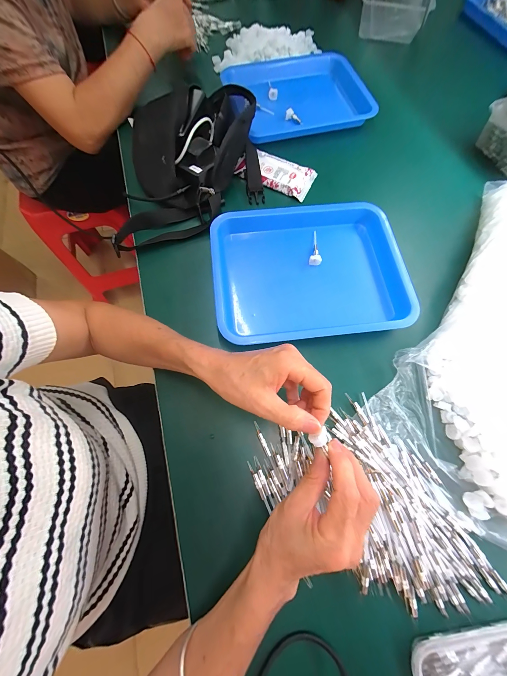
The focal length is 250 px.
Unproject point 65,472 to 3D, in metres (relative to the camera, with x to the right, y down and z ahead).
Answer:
(-0.179, 0.129, 0.237)

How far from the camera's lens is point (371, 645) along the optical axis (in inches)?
10.27

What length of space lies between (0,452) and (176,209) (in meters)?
0.386

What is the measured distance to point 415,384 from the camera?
0.341 metres

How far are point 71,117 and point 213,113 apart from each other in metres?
0.280

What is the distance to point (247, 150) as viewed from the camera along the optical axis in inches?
17.85

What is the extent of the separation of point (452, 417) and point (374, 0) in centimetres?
96.1

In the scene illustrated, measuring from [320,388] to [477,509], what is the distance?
0.256 meters

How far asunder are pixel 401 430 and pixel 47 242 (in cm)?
111.4

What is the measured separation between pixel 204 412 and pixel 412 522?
267mm

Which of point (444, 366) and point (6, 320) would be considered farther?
point (444, 366)

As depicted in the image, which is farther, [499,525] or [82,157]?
[82,157]

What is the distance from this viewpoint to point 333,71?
0.570 metres

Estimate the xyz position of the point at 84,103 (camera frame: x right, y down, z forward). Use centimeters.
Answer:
(-32.7, -45.3, 48.0)

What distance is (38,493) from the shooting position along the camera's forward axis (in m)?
0.211

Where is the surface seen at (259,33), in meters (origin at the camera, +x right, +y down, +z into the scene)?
(0.013, -0.715, 0.583)

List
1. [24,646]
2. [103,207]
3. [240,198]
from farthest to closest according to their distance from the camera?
[103,207]
[240,198]
[24,646]

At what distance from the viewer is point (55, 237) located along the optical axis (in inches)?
32.20

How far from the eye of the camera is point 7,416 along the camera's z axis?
8.04 inches

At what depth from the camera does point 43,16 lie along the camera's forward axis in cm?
48.5

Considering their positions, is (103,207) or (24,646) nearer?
(24,646)

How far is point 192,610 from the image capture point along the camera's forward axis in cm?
24.7

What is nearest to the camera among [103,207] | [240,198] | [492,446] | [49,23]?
[492,446]
